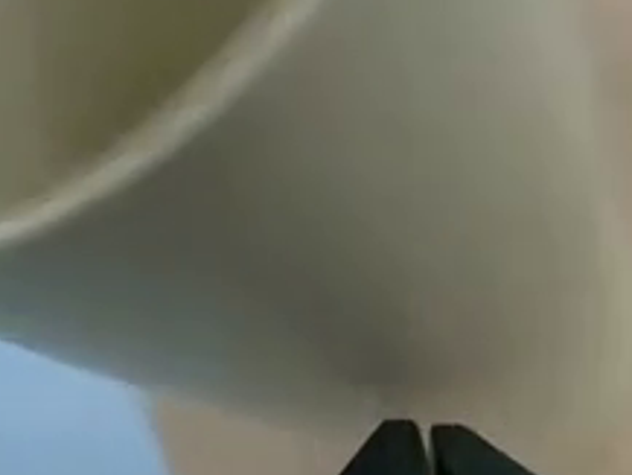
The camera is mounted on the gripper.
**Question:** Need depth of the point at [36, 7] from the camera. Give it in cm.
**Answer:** 11 centimetres

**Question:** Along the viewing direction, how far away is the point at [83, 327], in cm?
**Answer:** 7 centimetres

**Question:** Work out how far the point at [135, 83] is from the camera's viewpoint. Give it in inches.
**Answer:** 4 inches

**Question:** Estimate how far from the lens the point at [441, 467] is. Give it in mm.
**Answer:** 92 millimetres

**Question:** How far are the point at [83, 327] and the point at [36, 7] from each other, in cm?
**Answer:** 5 centimetres

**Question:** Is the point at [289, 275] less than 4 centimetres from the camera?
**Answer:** no

